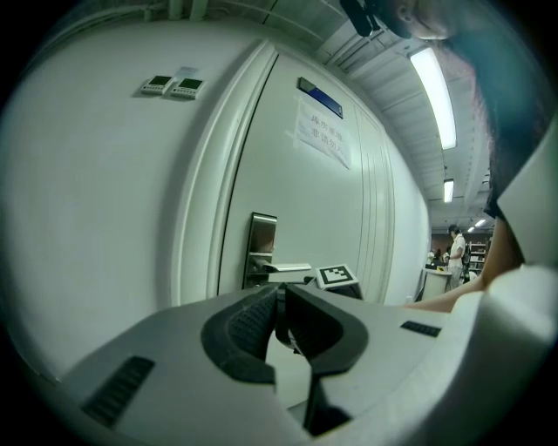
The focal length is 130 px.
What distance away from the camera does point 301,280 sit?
0.388 meters

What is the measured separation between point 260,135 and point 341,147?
1.245 feet

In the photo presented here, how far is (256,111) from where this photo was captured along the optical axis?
0.344 metres

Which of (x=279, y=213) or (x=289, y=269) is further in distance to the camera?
(x=279, y=213)

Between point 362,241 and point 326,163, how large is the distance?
0.393m

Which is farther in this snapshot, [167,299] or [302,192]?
[302,192]

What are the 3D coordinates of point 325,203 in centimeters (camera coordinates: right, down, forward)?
(16.2, -6.4, 45.0)

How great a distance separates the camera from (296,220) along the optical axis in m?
0.391

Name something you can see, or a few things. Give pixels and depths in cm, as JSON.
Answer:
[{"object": "paper notice", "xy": [322, 133], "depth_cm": 46.2}]

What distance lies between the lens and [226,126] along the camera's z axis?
0.953 ft

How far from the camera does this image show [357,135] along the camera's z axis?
1.982 ft

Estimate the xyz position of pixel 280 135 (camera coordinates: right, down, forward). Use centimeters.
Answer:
(0.1, -27.7, 37.8)

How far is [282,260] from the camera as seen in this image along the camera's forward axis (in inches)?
14.43

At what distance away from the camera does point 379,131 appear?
78.9cm

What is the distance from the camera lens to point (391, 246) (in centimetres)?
69.9

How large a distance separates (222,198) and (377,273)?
0.858 m

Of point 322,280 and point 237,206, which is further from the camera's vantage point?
point 237,206

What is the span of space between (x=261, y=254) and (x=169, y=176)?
0.295 metres
